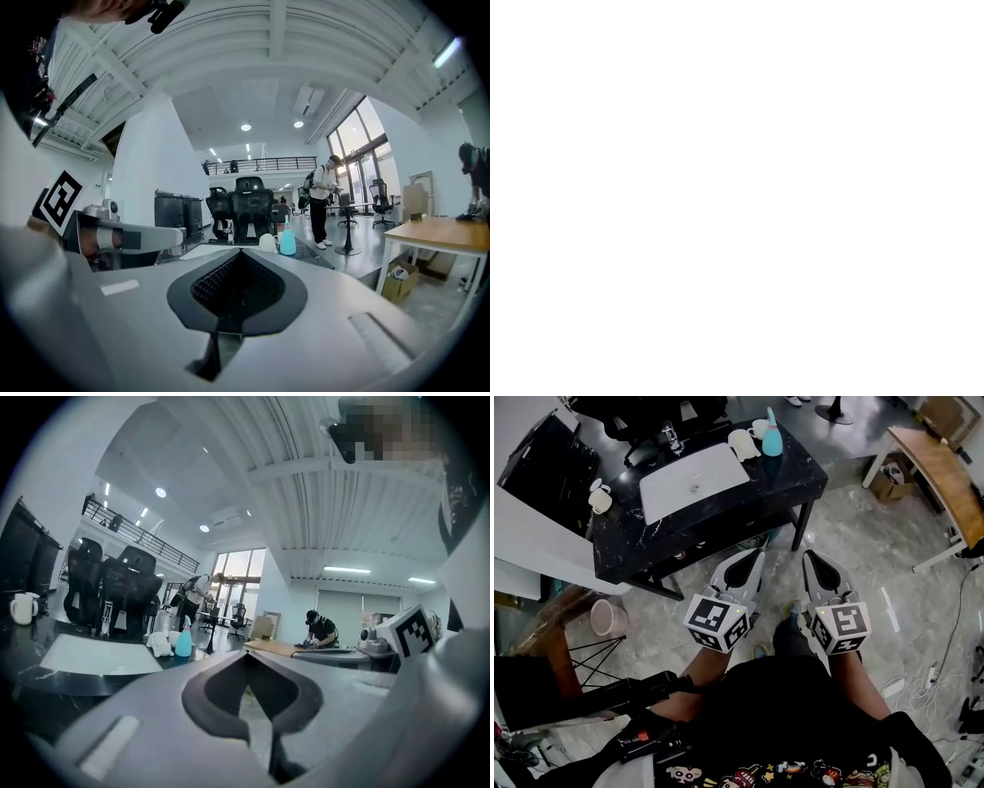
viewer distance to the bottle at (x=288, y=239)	0.56 m
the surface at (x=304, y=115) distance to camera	4.19 m
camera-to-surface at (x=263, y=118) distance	5.20 m
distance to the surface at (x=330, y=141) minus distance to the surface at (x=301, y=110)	0.77 m
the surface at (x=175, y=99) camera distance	3.78 m
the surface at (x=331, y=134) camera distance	4.81 m
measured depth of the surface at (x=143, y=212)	0.90 m
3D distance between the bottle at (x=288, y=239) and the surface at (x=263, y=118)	6.20 m
